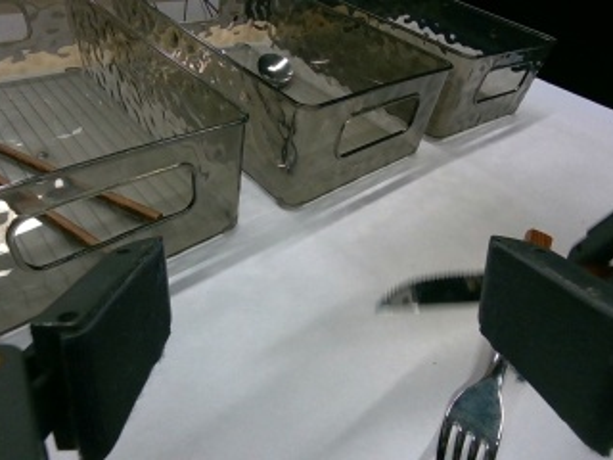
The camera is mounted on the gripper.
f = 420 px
distance camera to pixel (x=169, y=163): 19.2 cm
camera range to pixel (x=299, y=382): 19.1 cm
camera distance difference pixel (x=479, y=349) vs pixel (x=138, y=426): 5.5 cm
